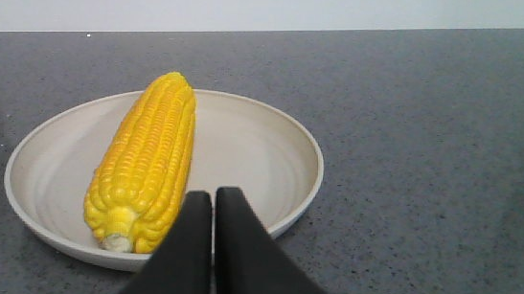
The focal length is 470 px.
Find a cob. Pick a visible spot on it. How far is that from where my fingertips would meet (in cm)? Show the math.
Where the fingertips would meet: at (212, 216), depth ≈ 12.0 cm
Cob: at (138, 184), depth ≈ 23.5 cm
Ahead = object depth − fingertip depth = 23.5 − 12.0 = 11.5 cm
Right of the fingertips ≈ -3.7 cm
Down from the fingertips ≈ 1.3 cm
Total distance = √(ahead² + right² + down²) = √(11.5² + (-3.7)² + 1.3²) = 12.2 cm
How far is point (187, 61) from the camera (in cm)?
50.6
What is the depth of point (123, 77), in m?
0.46
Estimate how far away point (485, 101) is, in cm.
41.4
